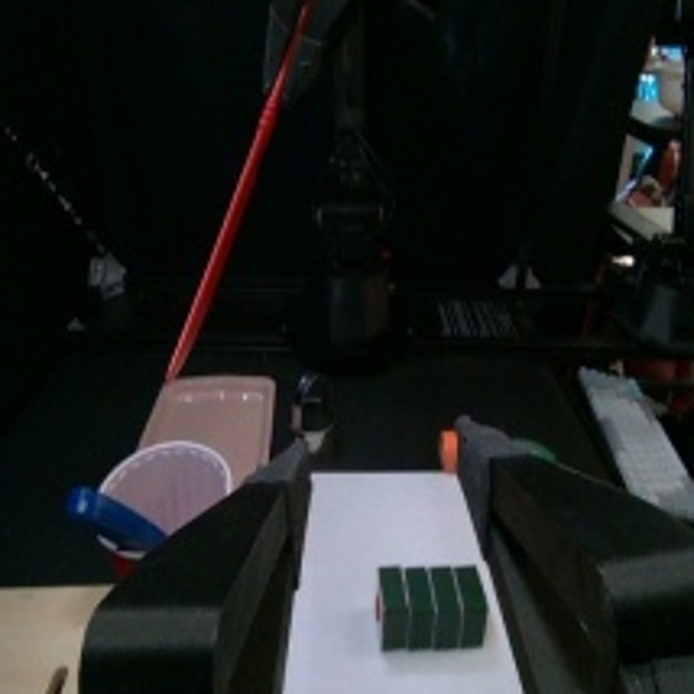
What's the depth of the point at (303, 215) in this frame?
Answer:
0.911 metres
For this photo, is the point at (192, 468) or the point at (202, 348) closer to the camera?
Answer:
the point at (192, 468)
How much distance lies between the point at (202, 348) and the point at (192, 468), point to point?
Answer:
0.370 metres
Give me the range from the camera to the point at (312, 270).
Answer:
0.943 metres
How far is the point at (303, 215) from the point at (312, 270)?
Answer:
0.079 metres
